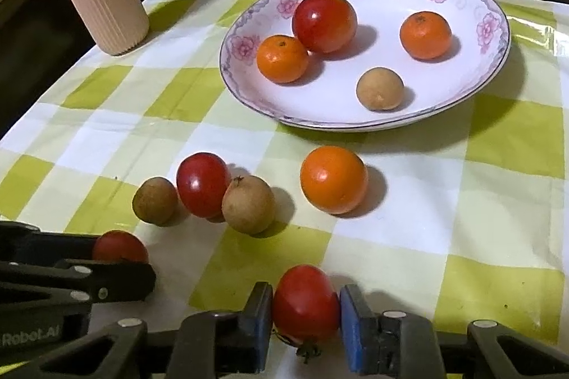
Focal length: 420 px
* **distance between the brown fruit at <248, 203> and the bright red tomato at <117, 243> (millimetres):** 68
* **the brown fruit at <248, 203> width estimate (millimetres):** 26
